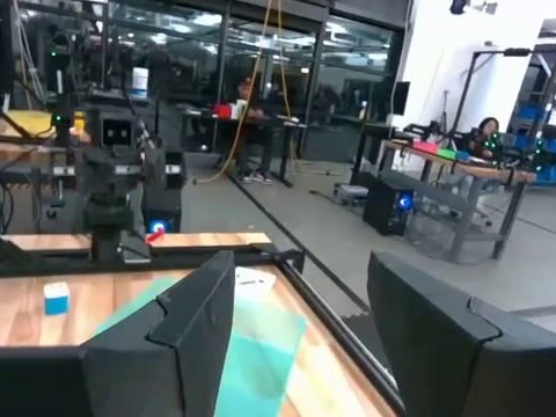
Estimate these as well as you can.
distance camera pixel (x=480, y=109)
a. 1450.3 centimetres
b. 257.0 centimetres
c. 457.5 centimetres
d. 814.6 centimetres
c
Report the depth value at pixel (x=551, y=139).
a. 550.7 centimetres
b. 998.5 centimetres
a
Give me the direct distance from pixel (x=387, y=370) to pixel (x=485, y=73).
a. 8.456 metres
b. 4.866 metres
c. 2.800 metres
b
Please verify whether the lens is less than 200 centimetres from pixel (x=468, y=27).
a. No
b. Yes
a
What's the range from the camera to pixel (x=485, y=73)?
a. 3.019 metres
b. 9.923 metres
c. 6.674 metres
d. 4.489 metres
d
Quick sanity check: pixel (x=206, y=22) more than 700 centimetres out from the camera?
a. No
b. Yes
a
